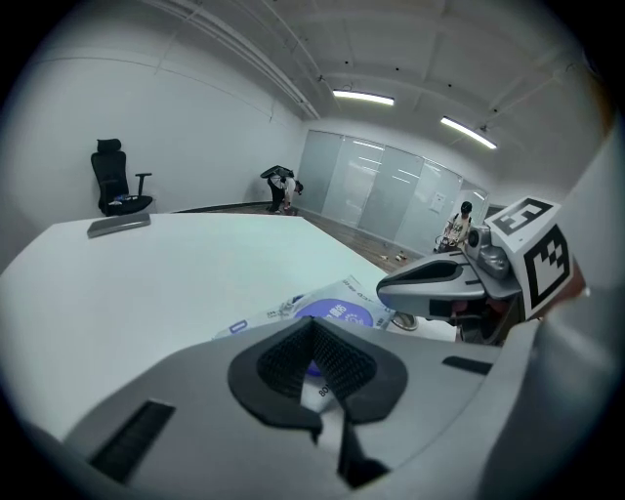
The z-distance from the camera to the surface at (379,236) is 386.1 centimeters.
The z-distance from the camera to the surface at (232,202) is 283.3 centimeters.
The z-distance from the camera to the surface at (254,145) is 262.8 centimeters.
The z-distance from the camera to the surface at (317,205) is 428.2 centimeters.
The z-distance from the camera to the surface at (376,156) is 328.7 centimeters.
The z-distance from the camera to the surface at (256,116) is 226.5 centimeters.
